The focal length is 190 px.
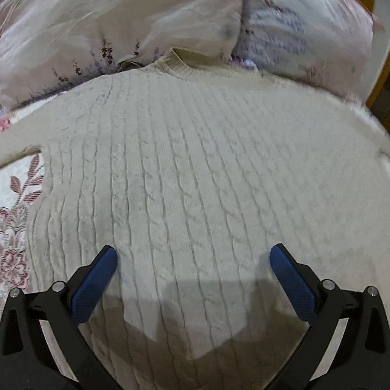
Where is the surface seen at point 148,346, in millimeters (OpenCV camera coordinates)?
(-30, 99, 86)

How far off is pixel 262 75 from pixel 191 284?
370 millimetres

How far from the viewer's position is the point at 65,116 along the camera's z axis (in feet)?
0.595

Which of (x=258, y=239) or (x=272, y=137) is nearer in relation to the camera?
(x=258, y=239)

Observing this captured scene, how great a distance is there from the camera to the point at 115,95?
0.204 metres

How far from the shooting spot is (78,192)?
0.440 ft

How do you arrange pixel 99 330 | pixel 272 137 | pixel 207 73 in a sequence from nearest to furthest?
pixel 99 330, pixel 272 137, pixel 207 73

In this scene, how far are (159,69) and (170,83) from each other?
0.143 feet

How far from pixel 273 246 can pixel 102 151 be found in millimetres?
170

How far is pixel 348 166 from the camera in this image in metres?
0.198

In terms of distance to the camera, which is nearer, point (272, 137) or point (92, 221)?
point (92, 221)

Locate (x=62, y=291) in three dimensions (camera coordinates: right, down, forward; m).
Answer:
(-0.060, 0.044, 0.059)

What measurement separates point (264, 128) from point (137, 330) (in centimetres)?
24.1

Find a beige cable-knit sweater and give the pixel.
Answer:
(195,180)

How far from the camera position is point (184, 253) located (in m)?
0.124

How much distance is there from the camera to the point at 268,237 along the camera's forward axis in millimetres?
136

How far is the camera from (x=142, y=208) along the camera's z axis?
0.138m

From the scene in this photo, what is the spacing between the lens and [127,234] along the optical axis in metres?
0.126
